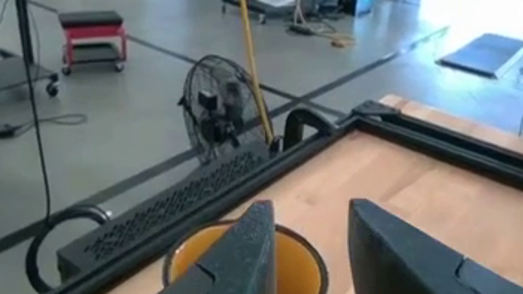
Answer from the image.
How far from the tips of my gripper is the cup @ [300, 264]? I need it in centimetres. 27 centimetres
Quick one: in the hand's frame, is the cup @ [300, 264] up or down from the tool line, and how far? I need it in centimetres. 16 centimetres down
